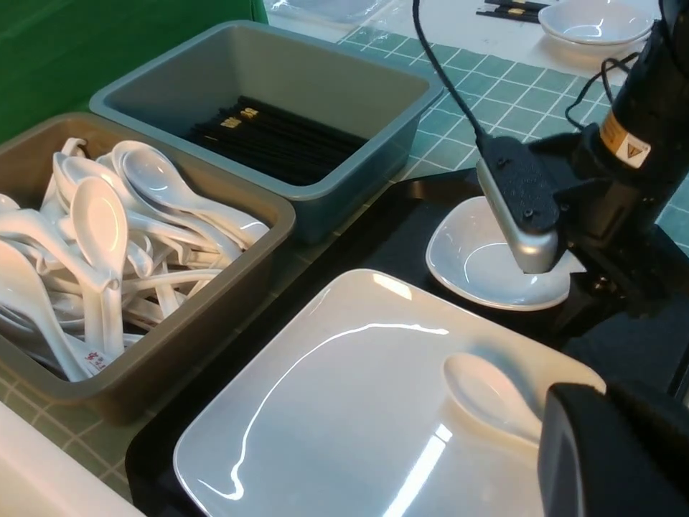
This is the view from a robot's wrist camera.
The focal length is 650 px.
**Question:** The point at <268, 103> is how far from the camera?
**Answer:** 77.4 centimetres

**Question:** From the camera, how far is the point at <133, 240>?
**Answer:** 50.7 centimetres

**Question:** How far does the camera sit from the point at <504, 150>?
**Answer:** 40.4 centimetres

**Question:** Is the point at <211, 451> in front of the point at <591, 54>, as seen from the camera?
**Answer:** Yes

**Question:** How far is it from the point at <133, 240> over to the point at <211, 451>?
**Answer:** 17.6 centimetres

